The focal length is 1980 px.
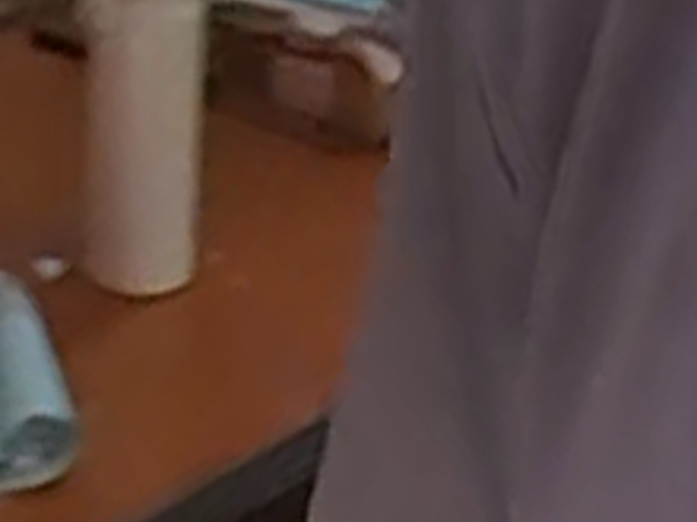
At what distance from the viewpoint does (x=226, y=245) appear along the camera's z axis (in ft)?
4.52

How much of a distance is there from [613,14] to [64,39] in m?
1.46

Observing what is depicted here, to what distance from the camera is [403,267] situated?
39.7cm

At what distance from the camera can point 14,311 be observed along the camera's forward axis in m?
1.25

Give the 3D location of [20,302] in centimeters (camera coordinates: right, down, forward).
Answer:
(-21.0, 2.6, 125.8)

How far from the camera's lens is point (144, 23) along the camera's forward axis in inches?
47.80

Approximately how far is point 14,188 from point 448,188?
4.276 feet

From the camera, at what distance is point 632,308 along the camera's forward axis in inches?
11.60

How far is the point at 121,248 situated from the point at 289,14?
14.89 inches

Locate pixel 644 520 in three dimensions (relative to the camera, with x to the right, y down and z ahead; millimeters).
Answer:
(44, 39, 296)

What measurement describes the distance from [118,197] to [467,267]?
88.7cm

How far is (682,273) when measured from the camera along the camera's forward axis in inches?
11.05

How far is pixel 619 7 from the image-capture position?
0.29 meters

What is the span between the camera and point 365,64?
148.5 cm

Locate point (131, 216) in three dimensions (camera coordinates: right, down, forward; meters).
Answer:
(-0.137, -0.028, 1.252)

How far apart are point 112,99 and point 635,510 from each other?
0.95 m

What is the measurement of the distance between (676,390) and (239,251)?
1106 millimetres

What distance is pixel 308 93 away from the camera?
1582 mm
